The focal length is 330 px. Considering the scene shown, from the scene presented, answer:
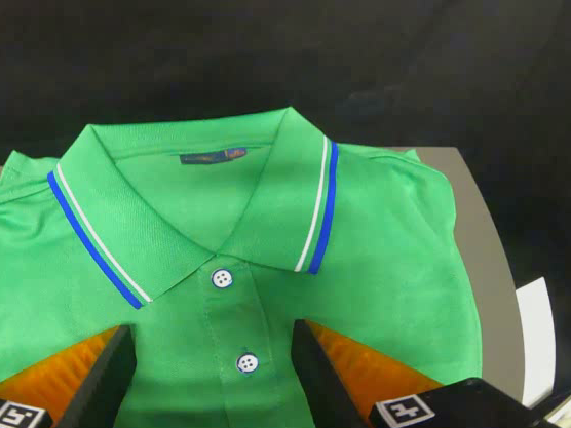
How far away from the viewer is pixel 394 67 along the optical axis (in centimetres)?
59.7

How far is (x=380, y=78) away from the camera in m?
0.622

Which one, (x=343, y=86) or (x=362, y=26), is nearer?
(x=362, y=26)

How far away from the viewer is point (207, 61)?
1.664ft

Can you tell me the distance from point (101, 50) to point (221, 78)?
0.743 feet

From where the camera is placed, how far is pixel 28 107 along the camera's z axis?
0.463 meters

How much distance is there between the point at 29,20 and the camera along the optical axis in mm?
305

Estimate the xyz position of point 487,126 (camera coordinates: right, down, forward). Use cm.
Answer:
(65.1, -28.5, 85.2)

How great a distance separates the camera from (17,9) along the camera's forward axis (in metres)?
0.278

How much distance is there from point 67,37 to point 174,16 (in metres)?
0.183

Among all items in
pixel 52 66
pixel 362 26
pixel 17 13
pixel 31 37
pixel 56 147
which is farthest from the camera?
pixel 56 147

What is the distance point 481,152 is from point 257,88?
0.773m

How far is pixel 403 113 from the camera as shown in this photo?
73.7cm

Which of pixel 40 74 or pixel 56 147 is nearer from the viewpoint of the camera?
pixel 40 74

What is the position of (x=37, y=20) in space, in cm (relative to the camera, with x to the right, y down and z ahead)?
(-36.5, -35.0, 31.3)

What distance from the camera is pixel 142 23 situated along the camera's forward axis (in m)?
0.397

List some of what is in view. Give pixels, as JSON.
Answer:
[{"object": "grey tabletop", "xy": [486, 249]}, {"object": "button placket", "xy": [250, 394]}]

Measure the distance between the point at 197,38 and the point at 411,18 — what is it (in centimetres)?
40.6
